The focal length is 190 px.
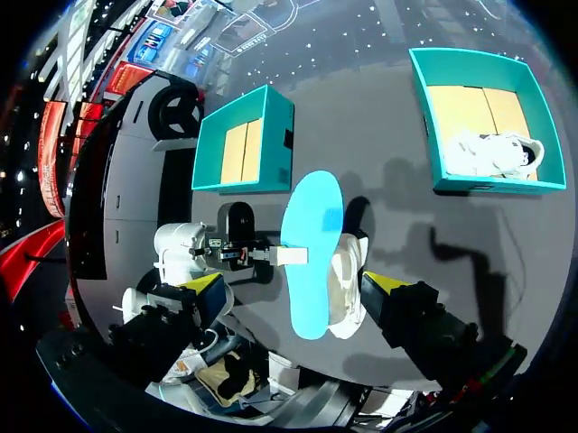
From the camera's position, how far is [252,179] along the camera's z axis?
659 mm

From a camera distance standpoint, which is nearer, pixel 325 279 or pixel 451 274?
pixel 325 279

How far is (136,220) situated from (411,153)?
8.733ft

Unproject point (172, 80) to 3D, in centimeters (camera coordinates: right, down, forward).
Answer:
(-182.0, -193.0, 199.0)

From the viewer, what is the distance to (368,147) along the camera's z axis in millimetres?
446

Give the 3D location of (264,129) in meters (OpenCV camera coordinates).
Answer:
(-0.075, -0.204, 0.464)

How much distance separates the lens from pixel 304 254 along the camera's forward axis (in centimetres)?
25.3

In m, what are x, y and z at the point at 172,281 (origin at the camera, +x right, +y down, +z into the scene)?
(-0.268, 0.165, 0.344)

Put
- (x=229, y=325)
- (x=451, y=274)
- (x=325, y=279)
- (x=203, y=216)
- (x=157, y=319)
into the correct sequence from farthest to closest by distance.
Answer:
(x=203, y=216) → (x=229, y=325) → (x=451, y=274) → (x=325, y=279) → (x=157, y=319)

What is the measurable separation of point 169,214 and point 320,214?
2.600m

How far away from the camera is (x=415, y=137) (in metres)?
0.374

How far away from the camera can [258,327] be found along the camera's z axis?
24.58 inches

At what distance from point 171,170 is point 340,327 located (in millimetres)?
2679

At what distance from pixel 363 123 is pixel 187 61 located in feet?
18.901

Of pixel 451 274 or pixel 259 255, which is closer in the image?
pixel 259 255

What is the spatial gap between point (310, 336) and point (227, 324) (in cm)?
68.2

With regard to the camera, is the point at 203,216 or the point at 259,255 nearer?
the point at 259,255

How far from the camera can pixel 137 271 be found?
1751mm

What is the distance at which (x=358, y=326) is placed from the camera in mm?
395

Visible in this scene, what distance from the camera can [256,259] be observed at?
267mm

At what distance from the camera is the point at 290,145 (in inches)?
22.34

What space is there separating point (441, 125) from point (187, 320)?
1.779 ft

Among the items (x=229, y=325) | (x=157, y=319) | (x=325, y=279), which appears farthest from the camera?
(x=229, y=325)
